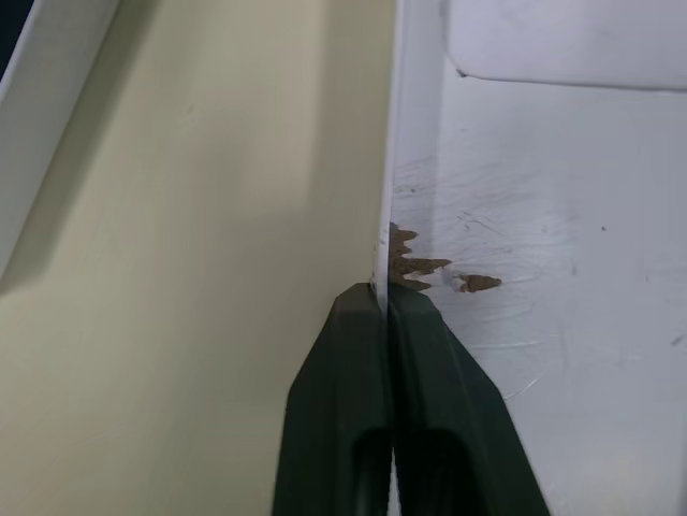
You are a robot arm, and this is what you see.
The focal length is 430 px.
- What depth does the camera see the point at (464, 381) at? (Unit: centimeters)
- ~6.5 cm
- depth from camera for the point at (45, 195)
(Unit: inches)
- ~4.5 in
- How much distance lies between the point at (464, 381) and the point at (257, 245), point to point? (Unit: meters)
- ~0.066 m
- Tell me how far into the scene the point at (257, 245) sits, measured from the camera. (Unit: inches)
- ~4.4 in
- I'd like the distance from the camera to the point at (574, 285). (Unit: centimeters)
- ~10.7 cm
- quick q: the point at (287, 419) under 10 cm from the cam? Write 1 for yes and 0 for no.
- 1
